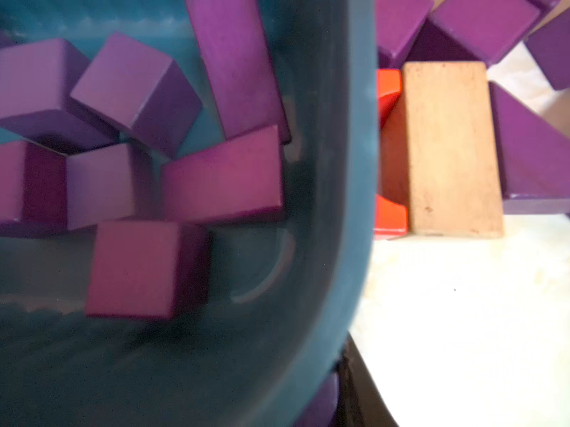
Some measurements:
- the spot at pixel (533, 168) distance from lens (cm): 7.4
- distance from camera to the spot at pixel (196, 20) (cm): 9.9
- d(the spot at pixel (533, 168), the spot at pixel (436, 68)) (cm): 4.4
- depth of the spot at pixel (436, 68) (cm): 8.2
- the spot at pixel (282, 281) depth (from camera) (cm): 9.7
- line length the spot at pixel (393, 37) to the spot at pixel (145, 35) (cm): 12.1
